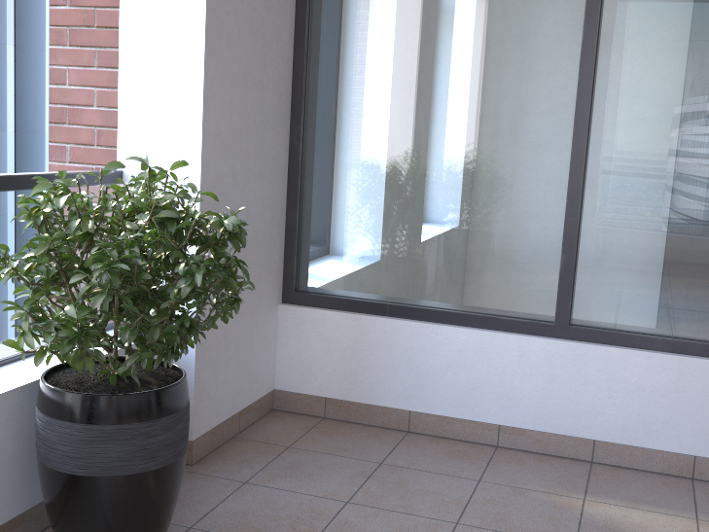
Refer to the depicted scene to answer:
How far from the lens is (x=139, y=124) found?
10.5 feet

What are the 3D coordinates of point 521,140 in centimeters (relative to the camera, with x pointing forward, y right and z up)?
(356, 69, 52)

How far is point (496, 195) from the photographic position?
362 cm

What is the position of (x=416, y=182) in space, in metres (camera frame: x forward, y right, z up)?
(3.73, 0.27, 0.36)

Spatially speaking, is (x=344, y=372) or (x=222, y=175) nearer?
(x=222, y=175)

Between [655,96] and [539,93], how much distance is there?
0.46 m

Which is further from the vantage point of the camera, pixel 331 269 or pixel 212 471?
pixel 331 269

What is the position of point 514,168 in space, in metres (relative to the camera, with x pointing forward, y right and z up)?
(3.58, 0.67, 0.41)

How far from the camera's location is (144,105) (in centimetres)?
319

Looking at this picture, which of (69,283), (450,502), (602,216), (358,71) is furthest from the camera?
(358,71)

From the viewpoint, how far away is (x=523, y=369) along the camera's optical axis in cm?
362

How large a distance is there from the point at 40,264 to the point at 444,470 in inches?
68.5

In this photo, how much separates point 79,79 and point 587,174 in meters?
2.02

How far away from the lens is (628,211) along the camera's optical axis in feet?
11.3

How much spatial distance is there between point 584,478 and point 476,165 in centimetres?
135

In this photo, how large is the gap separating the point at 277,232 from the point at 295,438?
902mm

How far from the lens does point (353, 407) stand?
390 cm

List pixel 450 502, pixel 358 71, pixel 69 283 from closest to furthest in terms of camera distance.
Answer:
pixel 69 283, pixel 450 502, pixel 358 71

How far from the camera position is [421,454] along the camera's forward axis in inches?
140

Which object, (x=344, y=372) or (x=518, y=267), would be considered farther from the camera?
(x=344, y=372)

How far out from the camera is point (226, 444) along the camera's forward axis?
3.56 metres

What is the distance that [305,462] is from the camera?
3418mm

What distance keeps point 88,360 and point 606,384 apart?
6.90 ft
